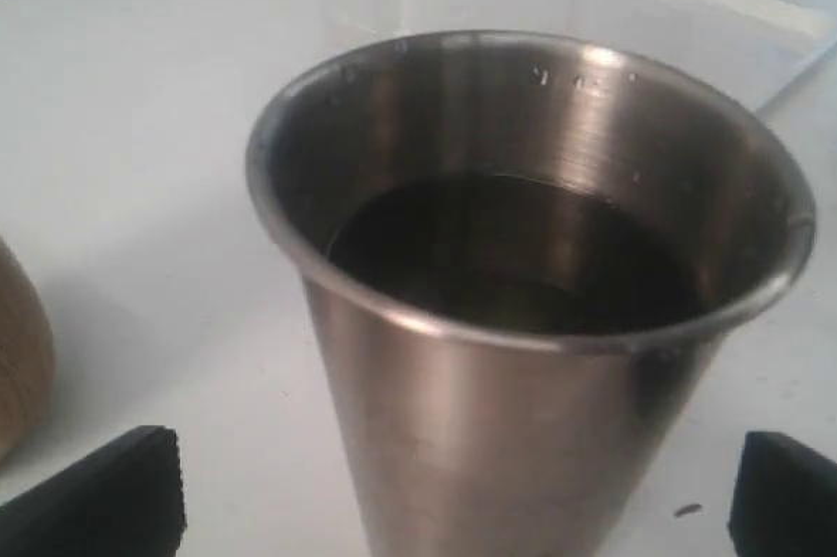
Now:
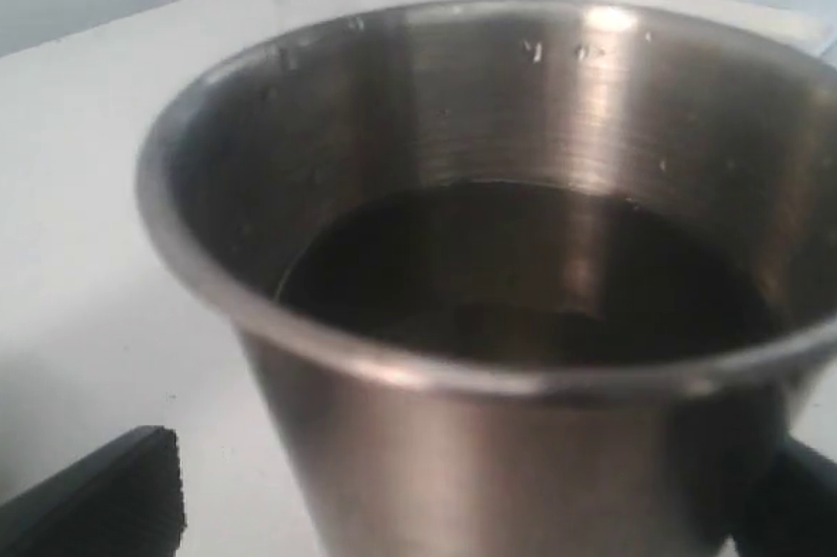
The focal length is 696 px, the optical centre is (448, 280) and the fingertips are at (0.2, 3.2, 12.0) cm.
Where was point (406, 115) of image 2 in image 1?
[436, 119]
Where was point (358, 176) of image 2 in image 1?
[392, 163]
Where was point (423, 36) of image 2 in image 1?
[453, 57]
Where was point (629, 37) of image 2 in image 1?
[617, 75]
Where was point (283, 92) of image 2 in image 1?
[342, 99]
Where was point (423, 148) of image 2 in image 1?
[447, 145]
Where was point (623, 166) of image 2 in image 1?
[604, 174]
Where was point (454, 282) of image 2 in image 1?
[461, 252]
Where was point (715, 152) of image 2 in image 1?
[676, 173]
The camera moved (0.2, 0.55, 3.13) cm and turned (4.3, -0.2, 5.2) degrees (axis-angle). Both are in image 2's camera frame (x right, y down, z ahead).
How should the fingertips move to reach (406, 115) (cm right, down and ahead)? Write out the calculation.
In image 1: (436, 119)
Lens distortion: small
Without the rotation = (436, 119) rotated by (-4.3, 0.2, -5.2) degrees = (427, 175)
Disparity in y = 175 - 115 = 60 px
Pixels from centre = 175 - 280 = -105 px
Depth = (focal length × move down - pixels from centre × move ahead) / disparity = (696 × 0.55 - (-105) × 3.13) / 60 = (382.8 - (-328.65)) / 60 = 711.45 / 60 = 11.9 cm
Right of the camera = (x - centre x) × depth / focal length = (406 - 448) × 11.9 / 696 = -0.7 cm
Down from the camera = (y - centre y) × depth / focal length = (115 - 280) × 11.9 / 696 = -2.8 cm
Offset = (right, down, depth) - fingertips = (-0.7, -2.8, 11.9) - (0.2, 3.2, 12.0) = (-0.9, -6.0, -0.1) cm
Between the fingers? no
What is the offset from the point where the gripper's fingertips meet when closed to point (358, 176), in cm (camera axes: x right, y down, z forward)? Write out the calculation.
In image 1: (392, 163)
Lens distortion: small
Without the rotation = (392, 163) rotated by (-4.3, 0.2, -5.2) degrees = (387, 221)
Disparity in y = 221 - 176 = 45 px
Pixels from centre = 221 - 280 = -59 px
Depth = (focal length × move down - pixels from centre × move ahead) / disparity = (696 × 0.55 - (-59) × 3.13) / 45 = (382.8 - (-184.67)) / 45 = 567.47 / 45 = 12.6 cm
Right of the camera = (x - centre x) × depth / focal length = (358 - 448) × 12.6 / 696 = -1.6 cm
Down from the camera = (y - centre y) × depth / focal length = (176 - 280) × 12.6 / 696 = -1.9 cm
Offset = (right, down, depth) - fingertips = (-1.6, -1.9, 12.6) - (0.2, 3.2, 12.0) = (-1.8, -5.1, 0.6) cm
Between the fingers? no
